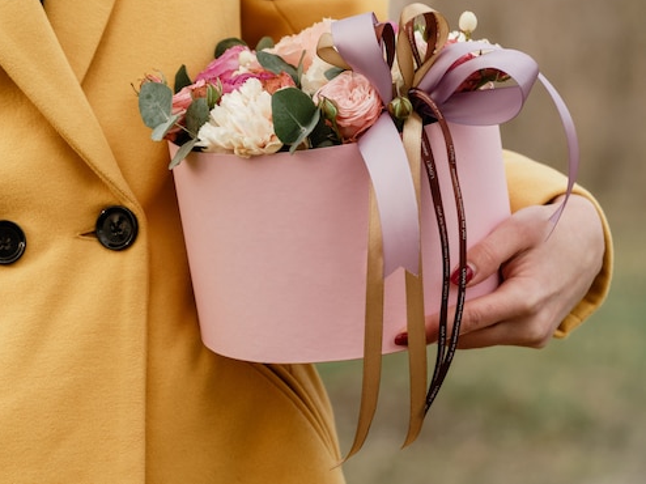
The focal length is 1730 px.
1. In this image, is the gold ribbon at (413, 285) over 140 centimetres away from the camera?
no
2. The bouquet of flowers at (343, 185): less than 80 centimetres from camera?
no
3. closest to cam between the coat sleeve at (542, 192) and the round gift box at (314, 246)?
the round gift box
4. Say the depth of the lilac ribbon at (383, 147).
102.9 centimetres
